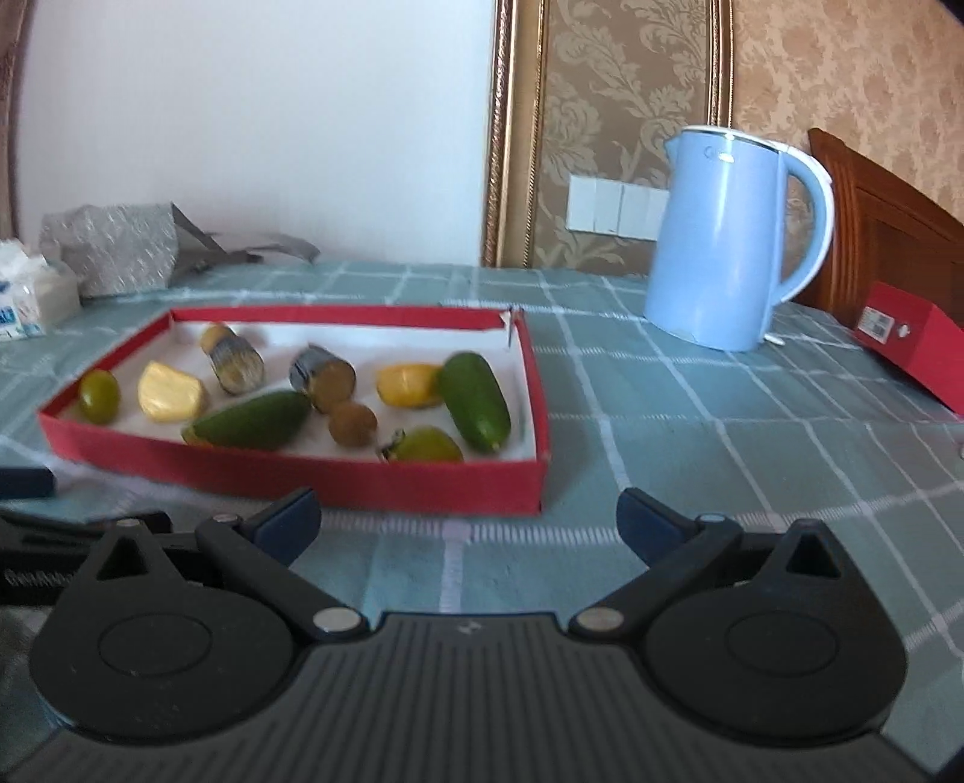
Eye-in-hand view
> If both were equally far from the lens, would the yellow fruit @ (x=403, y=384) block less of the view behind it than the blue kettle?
Yes.
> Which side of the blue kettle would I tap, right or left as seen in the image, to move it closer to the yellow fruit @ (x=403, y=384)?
Right.
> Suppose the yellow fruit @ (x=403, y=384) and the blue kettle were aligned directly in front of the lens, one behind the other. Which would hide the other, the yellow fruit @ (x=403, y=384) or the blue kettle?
The yellow fruit.
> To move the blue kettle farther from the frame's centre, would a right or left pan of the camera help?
Left.
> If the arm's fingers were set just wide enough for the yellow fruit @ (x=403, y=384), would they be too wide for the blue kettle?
No.
